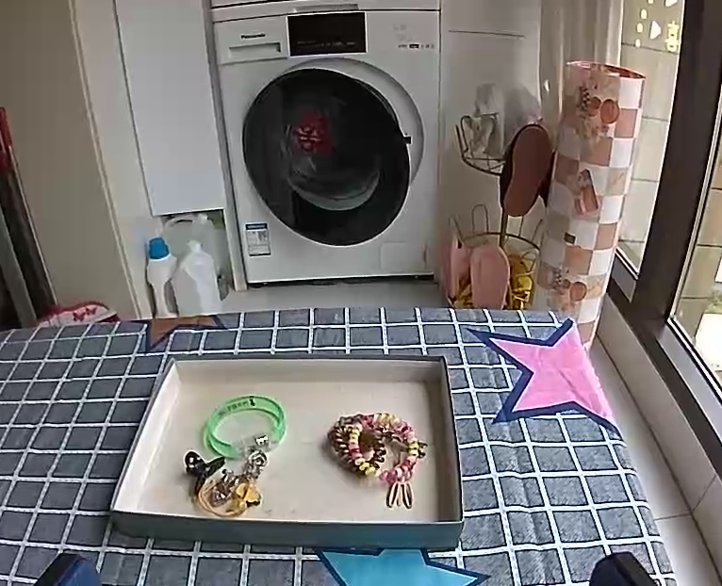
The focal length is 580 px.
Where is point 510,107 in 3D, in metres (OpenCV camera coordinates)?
(0.380, -0.486, 1.411)

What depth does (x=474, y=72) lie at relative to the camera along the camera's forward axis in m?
1.52

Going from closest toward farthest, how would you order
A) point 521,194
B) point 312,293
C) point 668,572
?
point 668,572, point 521,194, point 312,293

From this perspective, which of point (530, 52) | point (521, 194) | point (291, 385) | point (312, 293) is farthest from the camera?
point (312, 293)

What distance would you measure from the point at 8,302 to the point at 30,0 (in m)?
0.89

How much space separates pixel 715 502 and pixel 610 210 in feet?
2.15

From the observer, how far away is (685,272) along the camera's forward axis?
125.9 centimetres

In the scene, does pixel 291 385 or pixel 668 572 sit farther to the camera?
pixel 291 385

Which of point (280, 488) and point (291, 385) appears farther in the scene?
point (291, 385)

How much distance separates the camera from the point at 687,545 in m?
1.00

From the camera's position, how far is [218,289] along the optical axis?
1.78 metres

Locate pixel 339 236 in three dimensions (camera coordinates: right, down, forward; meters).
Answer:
(-0.057, -0.155, 1.592)

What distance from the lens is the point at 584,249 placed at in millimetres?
1222

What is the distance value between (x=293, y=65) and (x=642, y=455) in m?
1.31

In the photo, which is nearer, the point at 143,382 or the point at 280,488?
the point at 280,488

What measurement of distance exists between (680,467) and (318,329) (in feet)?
3.13

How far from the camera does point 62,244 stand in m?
1.33

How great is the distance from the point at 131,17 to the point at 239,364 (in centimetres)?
124.1

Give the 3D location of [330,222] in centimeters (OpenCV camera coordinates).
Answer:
(-8.3, -19.4, 159.3)

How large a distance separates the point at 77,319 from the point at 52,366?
0.81 meters

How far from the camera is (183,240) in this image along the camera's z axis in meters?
1.69

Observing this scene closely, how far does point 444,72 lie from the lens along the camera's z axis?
150.8cm

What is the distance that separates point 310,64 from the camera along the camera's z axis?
1455mm
